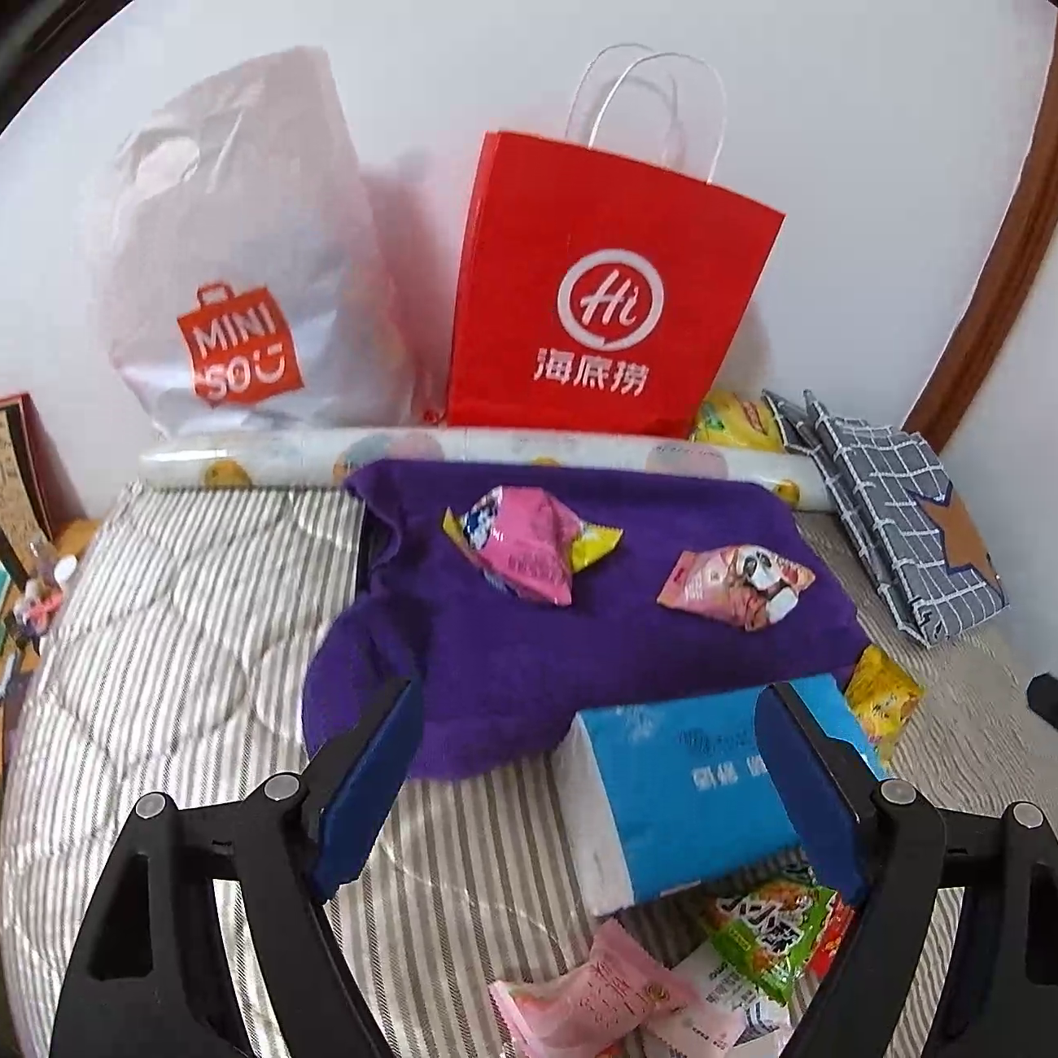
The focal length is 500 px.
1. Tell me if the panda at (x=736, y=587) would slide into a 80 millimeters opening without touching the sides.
yes
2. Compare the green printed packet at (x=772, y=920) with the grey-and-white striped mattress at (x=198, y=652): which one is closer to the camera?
the green printed packet
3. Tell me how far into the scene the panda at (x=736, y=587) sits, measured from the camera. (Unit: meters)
0.320 meters
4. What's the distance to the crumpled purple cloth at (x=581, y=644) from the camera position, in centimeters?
30.2 centimeters
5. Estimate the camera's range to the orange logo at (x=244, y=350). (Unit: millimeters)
271 millimeters
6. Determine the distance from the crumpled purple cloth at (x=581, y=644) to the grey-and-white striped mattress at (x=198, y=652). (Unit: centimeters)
23.6 centimeters
